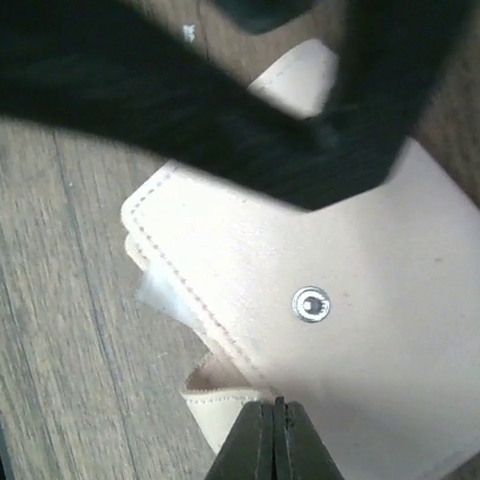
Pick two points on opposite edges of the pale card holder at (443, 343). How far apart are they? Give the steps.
True span ≈ 8.6 cm
Opposite edges: (191, 408), (468, 199)
Apparent span = √((468 - 191)² + (408 - 199)²) = 347 px
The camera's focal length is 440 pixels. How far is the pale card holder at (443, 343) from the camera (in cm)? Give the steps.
Distance from the camera = focal length · true span / apparent span = 440 · 8.6 / 347 = 10.9 cm
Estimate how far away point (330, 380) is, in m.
0.107
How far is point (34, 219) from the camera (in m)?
0.137
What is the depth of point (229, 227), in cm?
11.2
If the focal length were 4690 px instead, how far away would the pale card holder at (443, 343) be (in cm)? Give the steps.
Distance from the camera = focal length · true span / apparent span = 4690 · 8.6 / 347 = 116.2 cm
